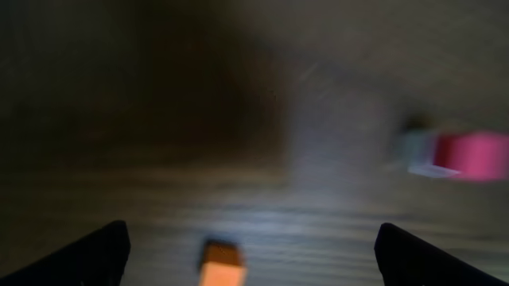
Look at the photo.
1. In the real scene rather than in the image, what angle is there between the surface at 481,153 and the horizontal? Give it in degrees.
5 degrees
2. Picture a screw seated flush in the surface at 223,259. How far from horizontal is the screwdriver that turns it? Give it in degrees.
16 degrees
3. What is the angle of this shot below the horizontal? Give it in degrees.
80 degrees
